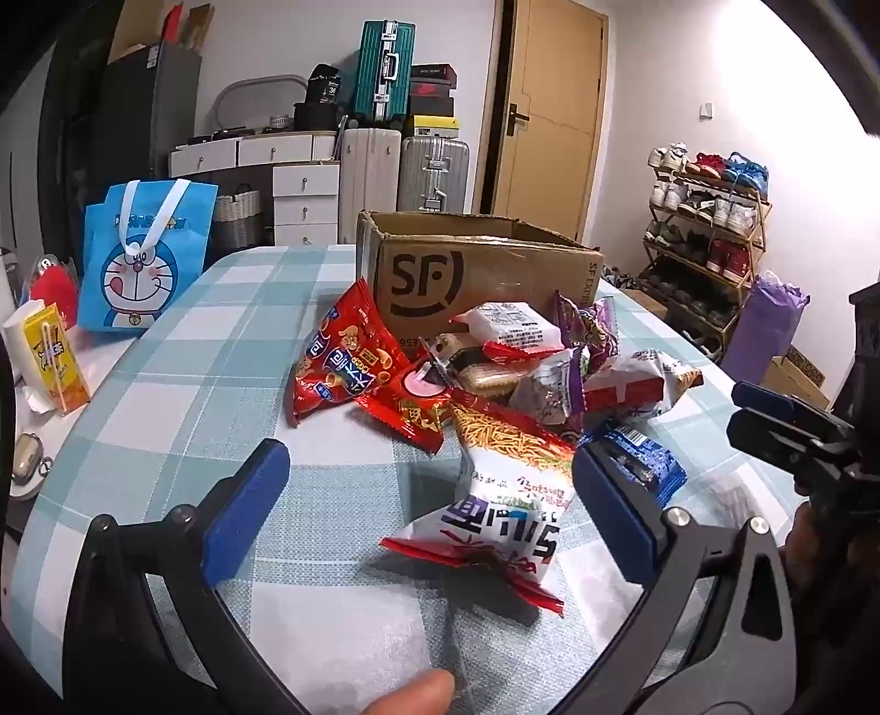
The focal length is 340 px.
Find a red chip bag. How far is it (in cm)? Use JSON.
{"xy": [411, 403], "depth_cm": 25.4}
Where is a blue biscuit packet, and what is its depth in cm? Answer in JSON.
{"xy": [619, 440], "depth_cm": 24.3}
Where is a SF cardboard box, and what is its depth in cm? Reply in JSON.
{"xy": [429, 269], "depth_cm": 29.5}
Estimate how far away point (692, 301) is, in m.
1.71
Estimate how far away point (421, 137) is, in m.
2.01
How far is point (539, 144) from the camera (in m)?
2.41
